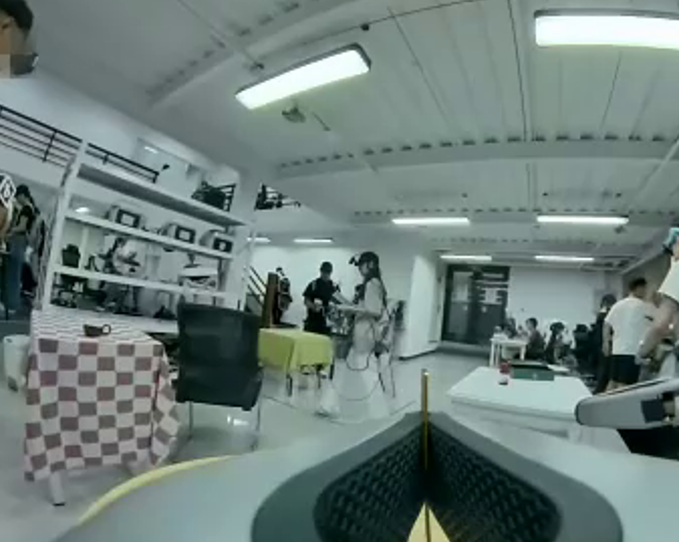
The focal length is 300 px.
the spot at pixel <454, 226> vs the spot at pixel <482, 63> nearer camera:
The spot at pixel <482, 63>
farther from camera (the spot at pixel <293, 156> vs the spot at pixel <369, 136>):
The spot at pixel <293, 156>
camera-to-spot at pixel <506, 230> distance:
4.48 metres
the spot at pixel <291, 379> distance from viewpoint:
3.45 metres
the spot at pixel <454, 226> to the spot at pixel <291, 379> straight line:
3.61 metres
